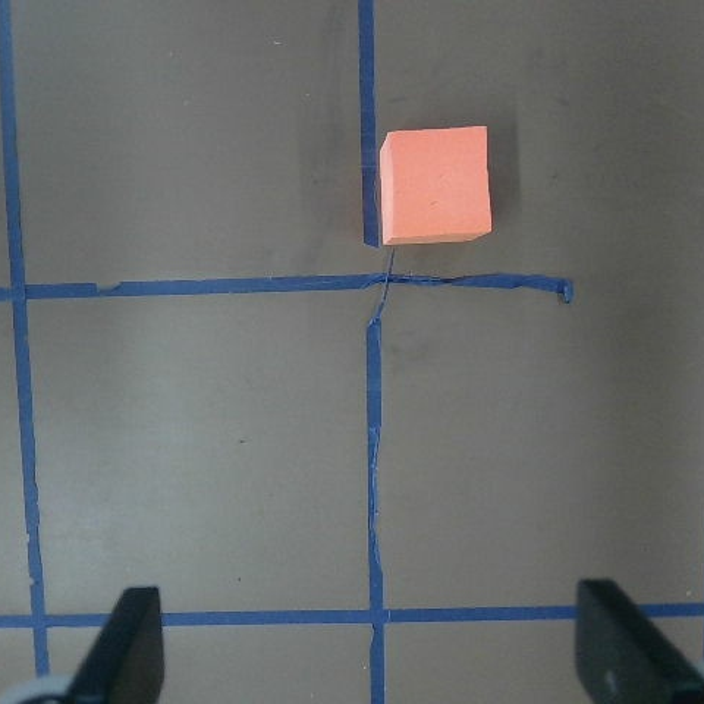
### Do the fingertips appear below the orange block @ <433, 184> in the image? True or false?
true

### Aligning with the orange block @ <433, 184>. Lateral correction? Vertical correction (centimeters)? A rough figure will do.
right 6cm, then up 13cm

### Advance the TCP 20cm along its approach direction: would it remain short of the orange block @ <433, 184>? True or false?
true

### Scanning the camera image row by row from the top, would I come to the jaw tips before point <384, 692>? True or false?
true

